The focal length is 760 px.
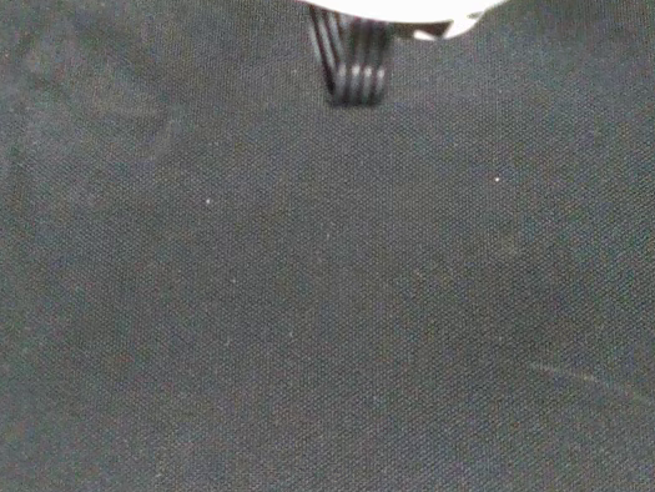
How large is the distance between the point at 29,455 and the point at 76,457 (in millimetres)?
10

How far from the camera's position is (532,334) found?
0.161 m

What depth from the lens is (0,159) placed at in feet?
0.576

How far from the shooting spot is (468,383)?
0.159 metres

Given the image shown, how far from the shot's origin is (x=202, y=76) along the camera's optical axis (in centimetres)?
17.8

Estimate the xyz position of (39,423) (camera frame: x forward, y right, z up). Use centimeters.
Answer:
(16.0, -6.0, -3.7)

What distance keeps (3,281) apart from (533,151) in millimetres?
121

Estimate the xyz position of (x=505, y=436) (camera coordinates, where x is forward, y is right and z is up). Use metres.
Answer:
(0.156, 0.036, -0.039)

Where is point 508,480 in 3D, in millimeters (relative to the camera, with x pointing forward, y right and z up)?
(154, 36, -47)

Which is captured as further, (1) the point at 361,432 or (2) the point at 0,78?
(2) the point at 0,78

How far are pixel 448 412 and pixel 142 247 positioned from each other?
75 mm

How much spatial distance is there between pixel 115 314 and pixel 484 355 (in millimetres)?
80

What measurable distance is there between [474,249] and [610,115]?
4.3cm

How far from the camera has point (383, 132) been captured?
173mm

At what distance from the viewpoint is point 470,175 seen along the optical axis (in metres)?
0.170

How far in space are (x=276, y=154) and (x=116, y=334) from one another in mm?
53

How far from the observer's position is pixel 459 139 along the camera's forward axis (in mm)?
172

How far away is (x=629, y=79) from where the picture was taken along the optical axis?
174 mm

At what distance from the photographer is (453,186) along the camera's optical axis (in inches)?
6.67
